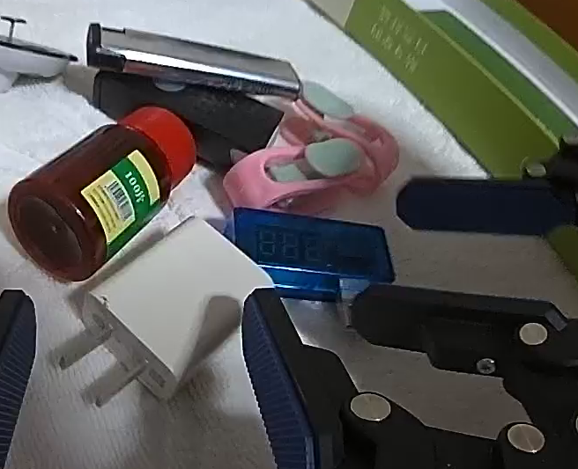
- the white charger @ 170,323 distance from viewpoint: 129 millimeters
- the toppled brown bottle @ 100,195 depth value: 127 millimeters
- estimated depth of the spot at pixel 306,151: 179 millimeters
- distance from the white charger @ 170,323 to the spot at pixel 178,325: 2 millimeters
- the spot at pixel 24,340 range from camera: 100 millimeters
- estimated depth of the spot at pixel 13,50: 161 millimeters
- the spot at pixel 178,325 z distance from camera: 129 millimeters
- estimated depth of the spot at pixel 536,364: 108 millimeters
